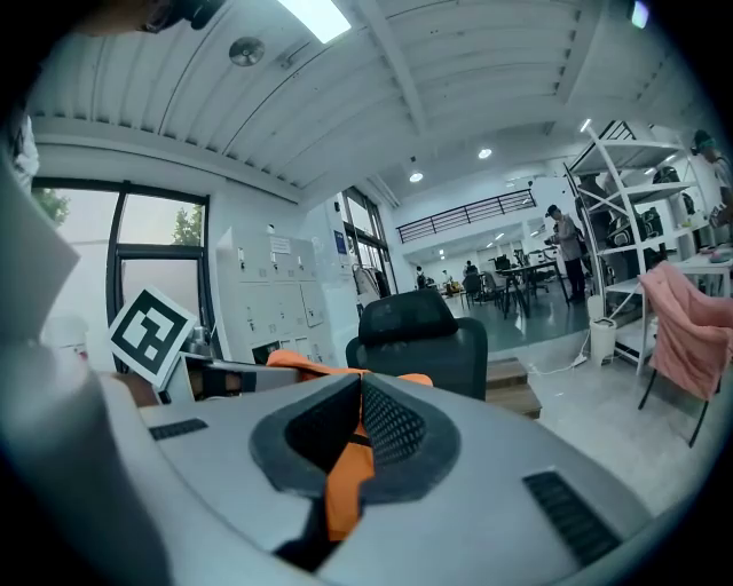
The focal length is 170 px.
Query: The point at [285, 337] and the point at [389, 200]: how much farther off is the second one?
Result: about 3.61 m
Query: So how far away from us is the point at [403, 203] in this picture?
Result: about 4.88 m
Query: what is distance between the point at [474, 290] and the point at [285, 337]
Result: about 3.91 m
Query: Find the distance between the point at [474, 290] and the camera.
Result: about 3.58 m
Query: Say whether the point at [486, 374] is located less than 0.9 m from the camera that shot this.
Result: yes
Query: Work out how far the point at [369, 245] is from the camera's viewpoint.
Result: about 4.57 m
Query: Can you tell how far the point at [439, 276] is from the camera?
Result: about 5.04 m
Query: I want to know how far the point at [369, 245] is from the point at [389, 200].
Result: about 1.71 m
